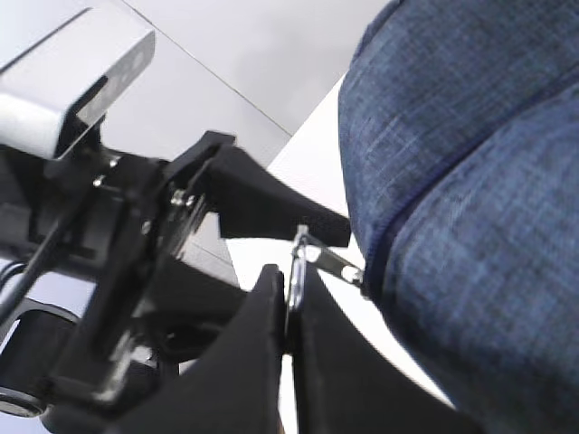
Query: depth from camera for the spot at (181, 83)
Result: around 1.100 m
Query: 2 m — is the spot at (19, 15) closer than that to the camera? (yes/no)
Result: yes
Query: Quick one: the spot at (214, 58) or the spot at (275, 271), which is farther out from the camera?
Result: the spot at (214, 58)
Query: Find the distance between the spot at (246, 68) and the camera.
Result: around 1.113 m
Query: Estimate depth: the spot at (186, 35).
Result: around 1.046 m
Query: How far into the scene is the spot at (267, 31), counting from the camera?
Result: around 1.072 m
